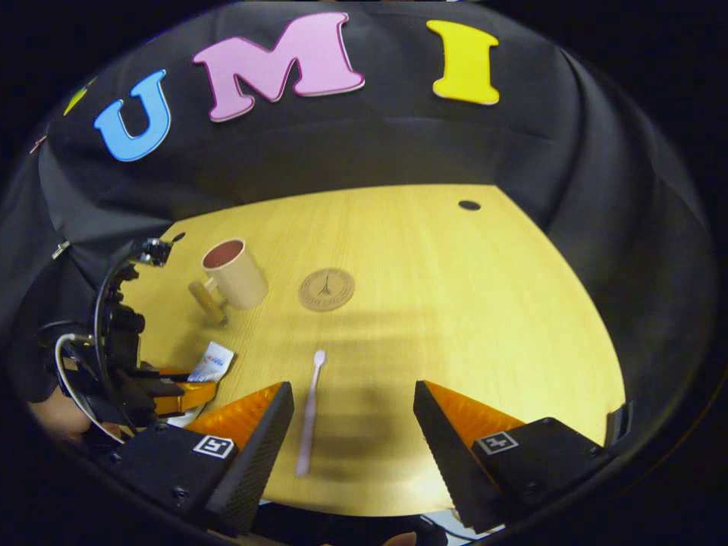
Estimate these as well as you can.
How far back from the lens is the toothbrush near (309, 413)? 22.0 cm
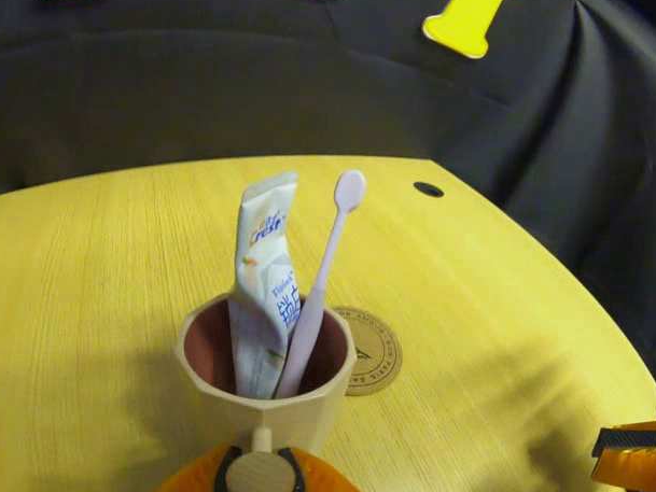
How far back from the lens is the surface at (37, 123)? 30.2 cm
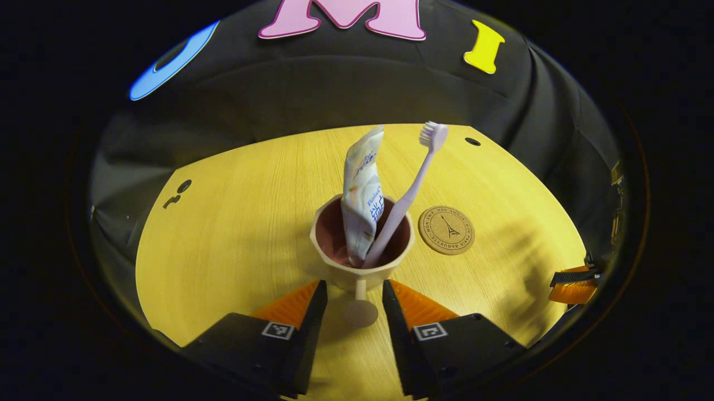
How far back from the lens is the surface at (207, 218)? 24.4 cm
